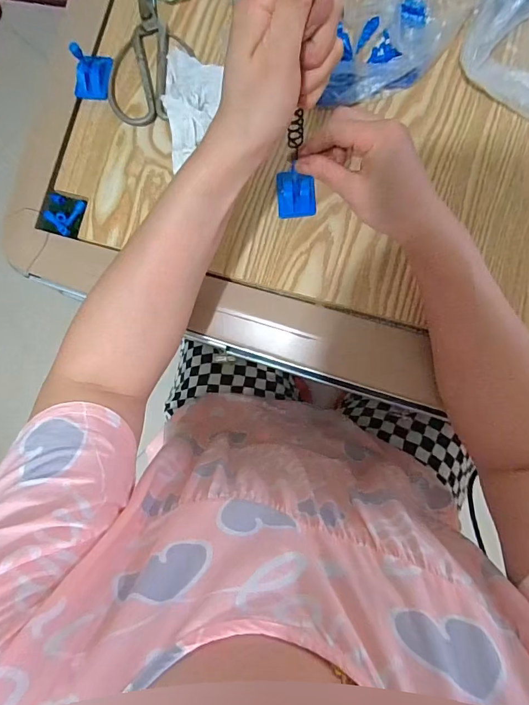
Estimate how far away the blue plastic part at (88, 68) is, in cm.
41.8
